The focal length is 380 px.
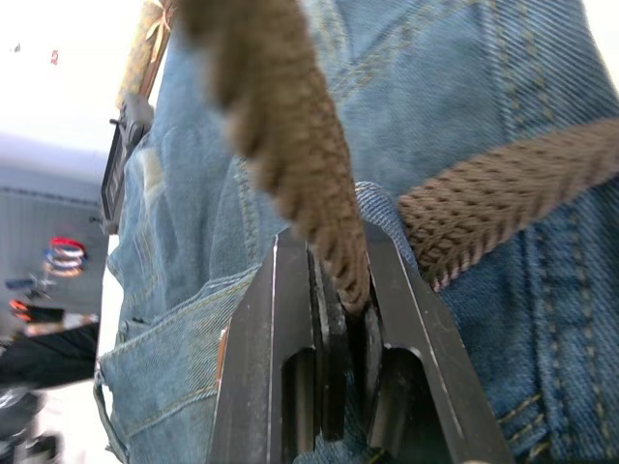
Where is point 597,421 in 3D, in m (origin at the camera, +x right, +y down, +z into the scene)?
(0.056, 0.038, 0.070)

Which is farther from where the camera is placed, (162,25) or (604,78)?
(162,25)

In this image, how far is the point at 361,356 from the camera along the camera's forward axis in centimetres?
6.3

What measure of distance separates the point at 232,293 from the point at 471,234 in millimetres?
88

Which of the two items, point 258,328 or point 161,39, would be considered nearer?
point 258,328

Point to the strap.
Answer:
(318, 222)

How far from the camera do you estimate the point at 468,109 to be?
10.2 cm

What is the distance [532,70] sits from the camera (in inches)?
3.66

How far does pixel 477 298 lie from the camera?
90 mm

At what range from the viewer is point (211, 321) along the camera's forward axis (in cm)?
14.2

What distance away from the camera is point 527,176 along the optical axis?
0.077 metres

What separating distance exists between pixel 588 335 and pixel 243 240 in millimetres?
124

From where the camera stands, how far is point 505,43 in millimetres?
97

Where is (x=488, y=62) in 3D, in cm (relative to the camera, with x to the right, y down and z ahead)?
(4.9, -4.3, 9.9)

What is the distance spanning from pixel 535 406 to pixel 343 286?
0.052 meters

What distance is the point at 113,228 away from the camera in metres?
0.572

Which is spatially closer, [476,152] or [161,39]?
[476,152]

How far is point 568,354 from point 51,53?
0.773 metres
